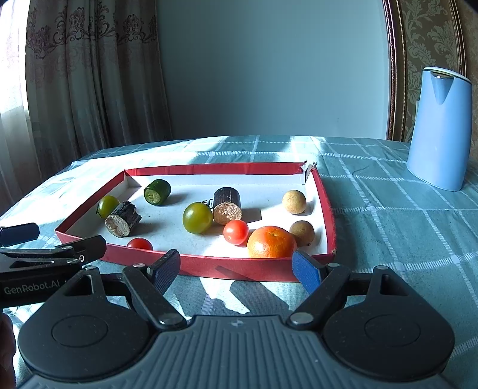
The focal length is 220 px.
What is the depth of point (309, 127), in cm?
102.8
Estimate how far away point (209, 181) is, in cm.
35.2
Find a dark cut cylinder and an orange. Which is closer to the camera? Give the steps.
Dark cut cylinder: pixel (226, 201), depth ≈ 24.9 cm
Orange: pixel (271, 241), depth ≈ 18.8 cm
Compare the depths: 18.8 < 24.9
Closer to the camera: orange
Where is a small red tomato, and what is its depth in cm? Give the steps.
Location: (236, 230)
Edge pixels: (236, 220), (236, 245)
Size in pixels = 245 − 220 = 25 px
Real size ≈ 2.6 cm
Depth = focal length × real size ÷ size in pixels = 220 × 2.6 ÷ 25 = 22.9 cm
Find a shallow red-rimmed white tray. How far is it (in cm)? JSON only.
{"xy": [261, 184], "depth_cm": 34.1}
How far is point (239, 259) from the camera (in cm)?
17.3
